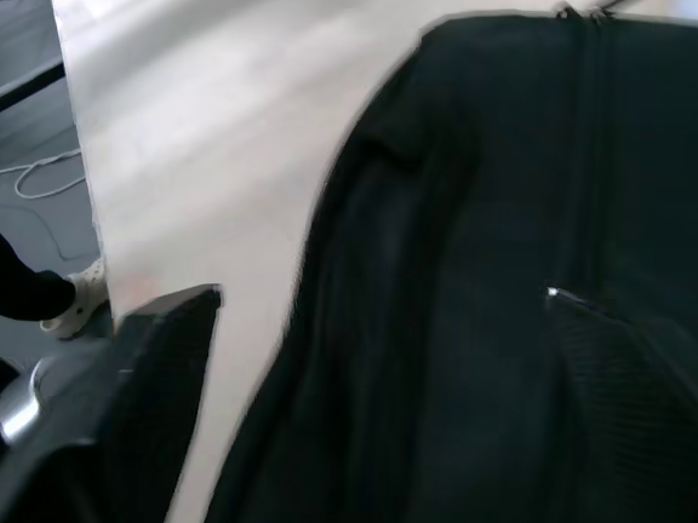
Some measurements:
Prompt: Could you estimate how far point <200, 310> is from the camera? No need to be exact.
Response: approx. 4 inches

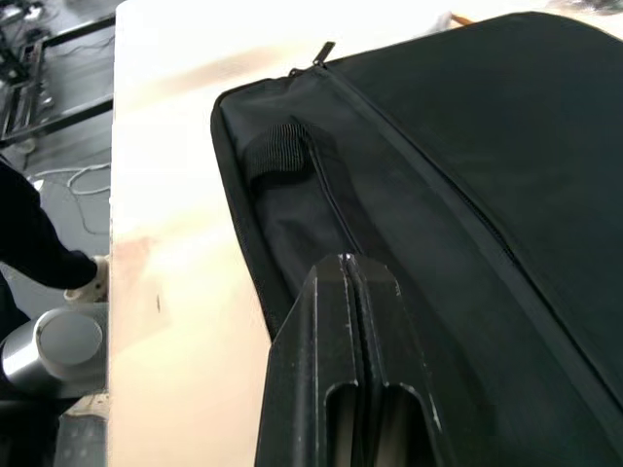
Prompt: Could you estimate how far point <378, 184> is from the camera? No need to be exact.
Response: approx. 8 inches

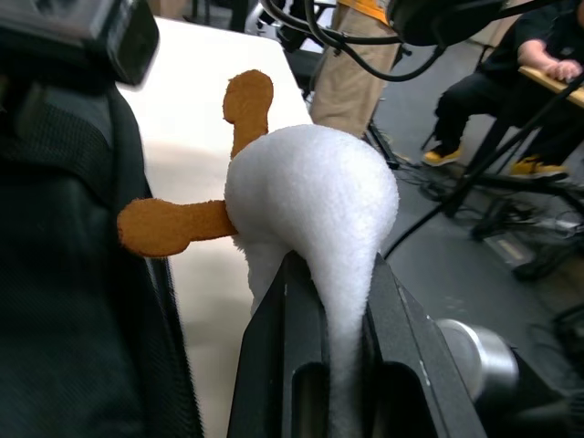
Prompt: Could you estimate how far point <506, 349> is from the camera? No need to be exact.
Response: approx. 13 inches

